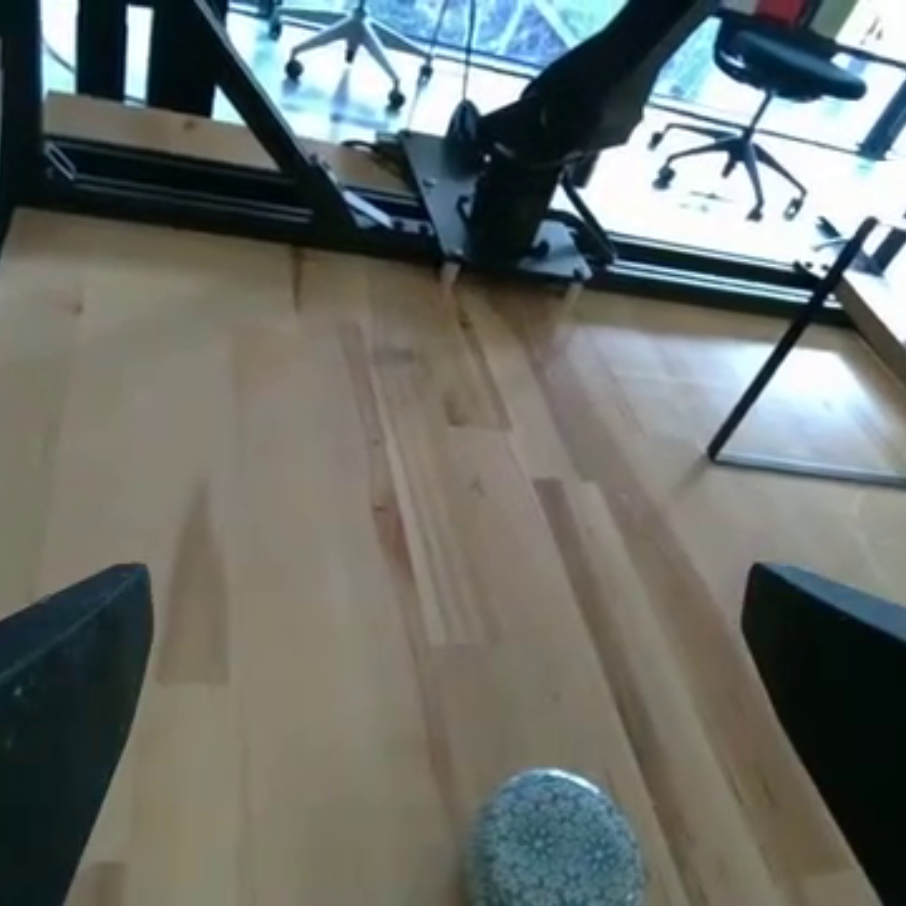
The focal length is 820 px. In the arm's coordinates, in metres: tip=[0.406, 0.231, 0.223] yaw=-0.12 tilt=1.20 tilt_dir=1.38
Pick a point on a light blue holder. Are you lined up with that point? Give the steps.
Light blue holder: pixel (559, 839)
Going straight down, the gripper lands: below the image
Gap right in the image ≈ 0.092 m
Gap up in the image ≈ 0.055 m
Image right, in the arm's axes = (cos(yaw), sin(yaw)) = (cos(-0.12), sin(-0.12)) = (0.993, -0.120)
Image up, in the arm's axes = (-sin(yaw), cos(yaw)) = (0.120, 0.993)
Move = gap right × image right + gap up × image up = 0.092 × (0.993, -0.120) + 0.055 × (0.120, 0.993) = (0.098, 0.044) m
New position = tip + move = (0.406, 0.231) + (0.098, 0.044) = (0.504, 0.275) m
Length of the move = √(0.098² + 0.044²) = 0.107 m
Lined up (within 0.02 m)? 0.107 ≥ 0.02, so no
